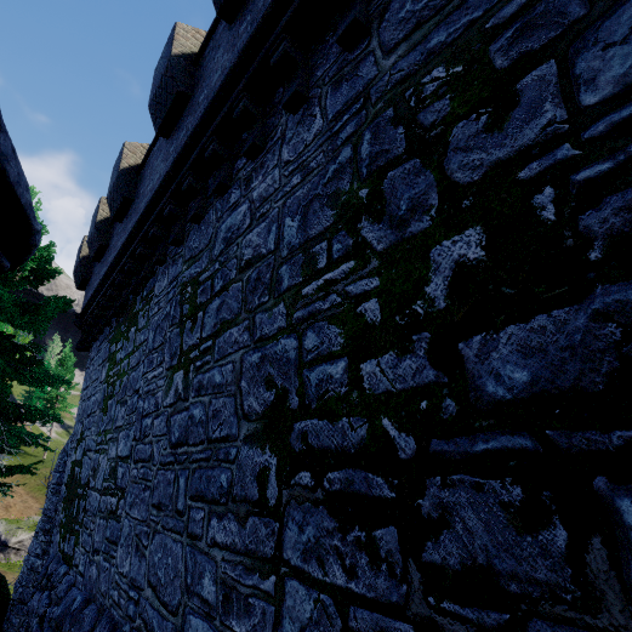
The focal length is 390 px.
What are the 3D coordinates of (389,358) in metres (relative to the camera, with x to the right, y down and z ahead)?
(0.53, 0.30, 2.81)

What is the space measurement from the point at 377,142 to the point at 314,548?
3.39 m

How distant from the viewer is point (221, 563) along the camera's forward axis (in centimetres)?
403

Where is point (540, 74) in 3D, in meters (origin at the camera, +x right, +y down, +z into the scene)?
(1.34, -1.45, 2.33)

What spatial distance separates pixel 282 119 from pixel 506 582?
17.1 ft

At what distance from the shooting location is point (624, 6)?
2034 mm

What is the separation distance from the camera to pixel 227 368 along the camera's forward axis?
4.85 m

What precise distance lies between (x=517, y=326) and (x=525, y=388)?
0.33m

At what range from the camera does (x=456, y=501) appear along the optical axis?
2223 millimetres

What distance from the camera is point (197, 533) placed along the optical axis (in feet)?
15.0

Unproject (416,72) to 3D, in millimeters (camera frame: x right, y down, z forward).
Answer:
(832, -2030, 3194)

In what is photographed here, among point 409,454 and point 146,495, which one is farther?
point 146,495

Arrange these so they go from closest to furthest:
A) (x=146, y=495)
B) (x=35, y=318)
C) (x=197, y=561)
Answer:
(x=197, y=561), (x=146, y=495), (x=35, y=318)

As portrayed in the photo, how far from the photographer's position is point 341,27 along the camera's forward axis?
3937mm

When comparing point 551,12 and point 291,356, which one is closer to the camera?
point 551,12

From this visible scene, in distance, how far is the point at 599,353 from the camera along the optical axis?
1.83 metres

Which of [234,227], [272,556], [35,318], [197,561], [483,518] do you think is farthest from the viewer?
[35,318]

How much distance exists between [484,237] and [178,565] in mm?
5059

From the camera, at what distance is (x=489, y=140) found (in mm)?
2516

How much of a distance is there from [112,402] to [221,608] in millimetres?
7022

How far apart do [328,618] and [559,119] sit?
352cm

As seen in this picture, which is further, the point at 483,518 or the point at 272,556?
the point at 272,556

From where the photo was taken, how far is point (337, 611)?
2727 mm
